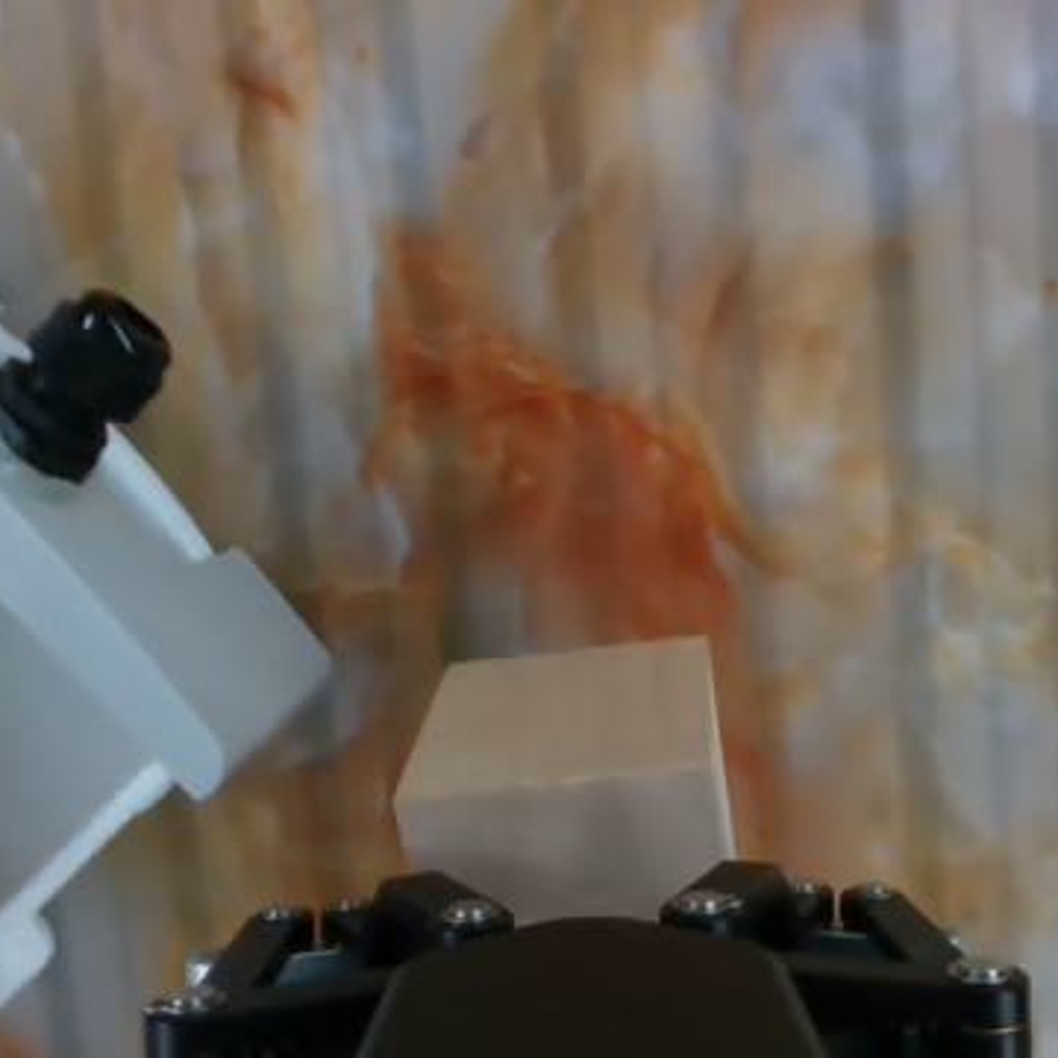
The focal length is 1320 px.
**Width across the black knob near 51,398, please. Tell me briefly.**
Somewhere near 2.4 cm.

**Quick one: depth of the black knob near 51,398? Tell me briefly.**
27.0 cm from the camera.

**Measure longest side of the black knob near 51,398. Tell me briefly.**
My estimate is 3.8 cm.

